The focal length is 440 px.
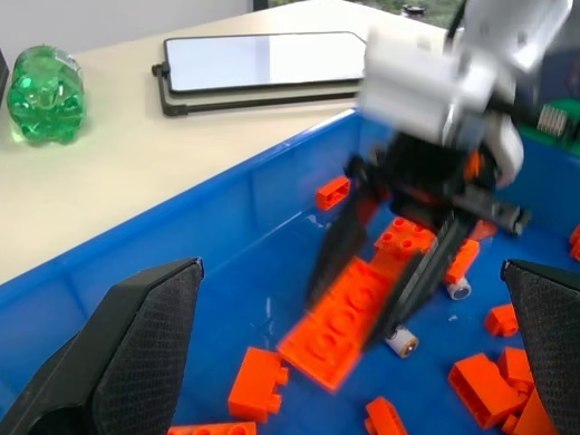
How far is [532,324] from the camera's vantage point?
0.277 feet

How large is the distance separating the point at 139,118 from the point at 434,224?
344 millimetres

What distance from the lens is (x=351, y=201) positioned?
21.6 centimetres

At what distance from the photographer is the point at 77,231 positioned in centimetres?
31.4

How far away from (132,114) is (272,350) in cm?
32.4

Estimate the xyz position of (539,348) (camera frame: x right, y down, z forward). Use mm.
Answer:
(49, 26, 81)

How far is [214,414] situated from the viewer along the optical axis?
20.5 cm

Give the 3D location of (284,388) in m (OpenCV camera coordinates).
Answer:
(-0.003, 0.086, 0.215)

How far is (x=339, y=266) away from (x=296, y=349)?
0.046 metres

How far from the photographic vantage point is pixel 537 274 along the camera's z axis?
0.282 feet

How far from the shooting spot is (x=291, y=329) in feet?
0.804

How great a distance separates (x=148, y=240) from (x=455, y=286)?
0.178m

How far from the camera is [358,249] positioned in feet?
0.728

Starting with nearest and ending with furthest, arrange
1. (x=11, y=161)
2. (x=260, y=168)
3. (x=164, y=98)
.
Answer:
(x=260, y=168) < (x=11, y=161) < (x=164, y=98)

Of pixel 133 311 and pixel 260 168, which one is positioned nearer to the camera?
pixel 133 311

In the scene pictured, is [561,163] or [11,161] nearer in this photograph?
[561,163]

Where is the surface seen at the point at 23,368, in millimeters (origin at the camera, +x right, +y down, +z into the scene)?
(-124, 71, 205)

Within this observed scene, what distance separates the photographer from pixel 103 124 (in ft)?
1.449

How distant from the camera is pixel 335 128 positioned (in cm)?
32.3

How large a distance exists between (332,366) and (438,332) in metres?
0.086

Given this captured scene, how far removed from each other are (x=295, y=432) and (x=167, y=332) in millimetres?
143

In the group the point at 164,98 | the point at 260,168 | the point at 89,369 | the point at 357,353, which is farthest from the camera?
the point at 164,98

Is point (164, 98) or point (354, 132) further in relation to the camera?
point (164, 98)
